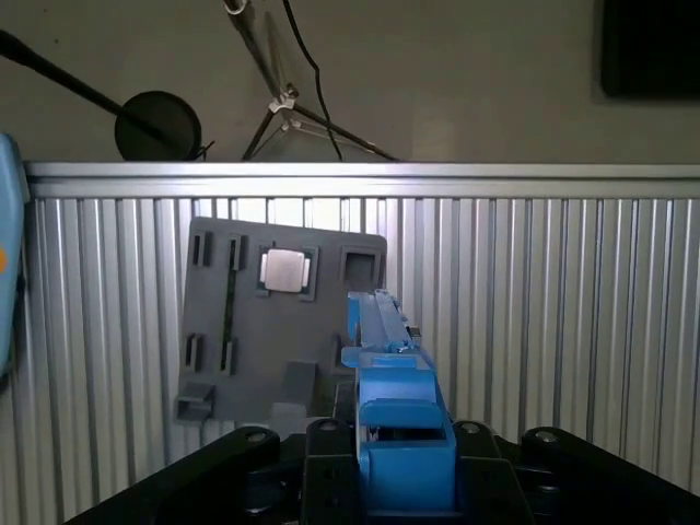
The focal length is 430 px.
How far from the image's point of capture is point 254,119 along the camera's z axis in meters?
1.263

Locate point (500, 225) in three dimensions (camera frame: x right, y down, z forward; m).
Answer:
(0.162, -0.043, 0.466)

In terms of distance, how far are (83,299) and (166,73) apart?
102.1 cm

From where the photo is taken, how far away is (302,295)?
1.475 feet

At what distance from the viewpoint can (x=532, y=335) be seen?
0.476 meters

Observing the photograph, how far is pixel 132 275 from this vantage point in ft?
1.498

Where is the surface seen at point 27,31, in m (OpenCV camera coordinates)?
(-0.938, -0.676, 1.230)

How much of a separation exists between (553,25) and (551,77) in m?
0.150

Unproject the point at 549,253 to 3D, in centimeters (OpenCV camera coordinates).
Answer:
(21.8, -1.3, 47.0)

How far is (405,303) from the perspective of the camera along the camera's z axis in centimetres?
45.9

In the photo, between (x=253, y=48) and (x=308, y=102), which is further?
(x=308, y=102)

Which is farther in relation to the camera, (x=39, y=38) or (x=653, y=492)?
(x=39, y=38)

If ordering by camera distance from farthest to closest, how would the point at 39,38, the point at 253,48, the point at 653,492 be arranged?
the point at 39,38
the point at 253,48
the point at 653,492

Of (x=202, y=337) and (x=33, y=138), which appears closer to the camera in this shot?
(x=202, y=337)

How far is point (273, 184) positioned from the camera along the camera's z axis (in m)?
0.455

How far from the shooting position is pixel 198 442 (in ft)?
1.552

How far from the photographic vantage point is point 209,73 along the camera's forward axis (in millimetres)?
1249

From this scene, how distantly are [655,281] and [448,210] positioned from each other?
0.250m

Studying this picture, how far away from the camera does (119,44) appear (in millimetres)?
1237

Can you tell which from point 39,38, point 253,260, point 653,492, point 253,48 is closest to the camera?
point 653,492

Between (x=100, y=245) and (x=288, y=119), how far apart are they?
2.556ft

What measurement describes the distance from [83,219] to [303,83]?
0.945 meters

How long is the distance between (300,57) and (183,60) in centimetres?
34.3
